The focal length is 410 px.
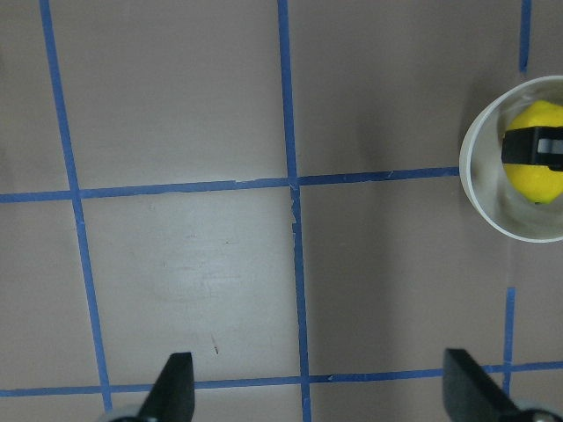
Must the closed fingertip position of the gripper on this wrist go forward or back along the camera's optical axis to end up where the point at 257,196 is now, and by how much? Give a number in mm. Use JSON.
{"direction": "forward", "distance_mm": 289}

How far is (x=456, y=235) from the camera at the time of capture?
45.5cm

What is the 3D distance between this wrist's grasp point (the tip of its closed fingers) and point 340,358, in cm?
35.0

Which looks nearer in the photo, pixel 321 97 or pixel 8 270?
pixel 321 97

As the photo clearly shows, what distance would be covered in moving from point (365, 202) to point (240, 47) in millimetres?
210

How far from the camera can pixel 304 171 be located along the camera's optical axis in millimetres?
443

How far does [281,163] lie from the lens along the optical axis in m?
0.442

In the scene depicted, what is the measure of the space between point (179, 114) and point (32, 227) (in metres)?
0.211

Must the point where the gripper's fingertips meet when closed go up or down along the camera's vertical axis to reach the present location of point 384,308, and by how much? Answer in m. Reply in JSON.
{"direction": "down", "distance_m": 0.053}

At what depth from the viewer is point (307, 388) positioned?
49.4 cm

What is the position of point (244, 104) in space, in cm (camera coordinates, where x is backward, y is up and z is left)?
(-43.0, 11.4, 4.2)

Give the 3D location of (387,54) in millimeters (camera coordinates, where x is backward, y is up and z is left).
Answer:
(-418, 162, -106)

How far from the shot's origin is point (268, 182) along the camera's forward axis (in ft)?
1.464

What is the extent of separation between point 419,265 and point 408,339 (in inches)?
3.63

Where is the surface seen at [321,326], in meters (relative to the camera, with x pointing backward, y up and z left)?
(-0.478, -0.134, -0.044)

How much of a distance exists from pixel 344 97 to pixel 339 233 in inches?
5.79

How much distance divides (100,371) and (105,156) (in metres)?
0.259

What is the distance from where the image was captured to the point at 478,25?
1.351ft

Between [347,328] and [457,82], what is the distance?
0.296 metres

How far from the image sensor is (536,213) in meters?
0.444

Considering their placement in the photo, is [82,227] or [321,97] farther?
[82,227]

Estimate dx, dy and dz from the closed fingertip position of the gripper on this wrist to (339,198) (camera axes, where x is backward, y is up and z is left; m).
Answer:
(-0.288, 0.073, -0.048)

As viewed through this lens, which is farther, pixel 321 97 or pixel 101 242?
pixel 101 242

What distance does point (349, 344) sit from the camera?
48.2cm

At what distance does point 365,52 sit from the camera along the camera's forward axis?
41.8cm
